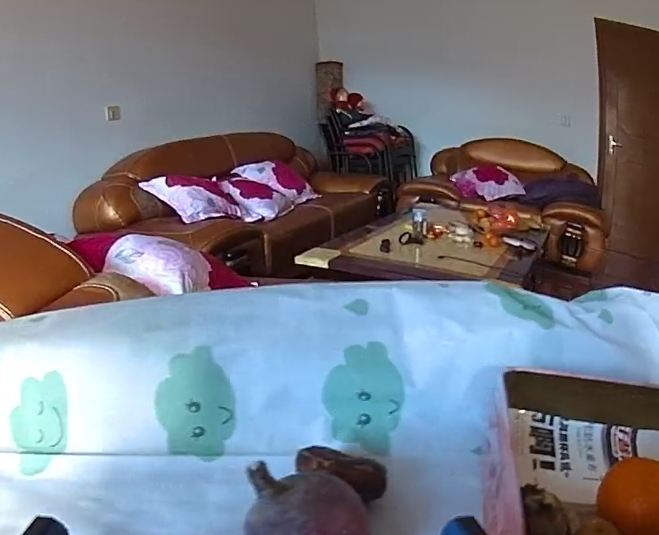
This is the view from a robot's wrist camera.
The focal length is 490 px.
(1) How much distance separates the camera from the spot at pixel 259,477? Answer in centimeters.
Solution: About 15.1 cm from the camera.
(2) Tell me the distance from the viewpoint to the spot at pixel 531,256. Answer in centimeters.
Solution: It's roughly 183.6 cm from the lens.
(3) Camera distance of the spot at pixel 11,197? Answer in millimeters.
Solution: Its depth is about 2018 mm.
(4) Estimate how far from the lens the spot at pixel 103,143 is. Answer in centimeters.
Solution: Its depth is about 252.0 cm.
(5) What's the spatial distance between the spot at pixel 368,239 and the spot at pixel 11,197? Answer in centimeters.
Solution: It comes to 172.5 cm.
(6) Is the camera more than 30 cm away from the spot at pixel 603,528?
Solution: Nope
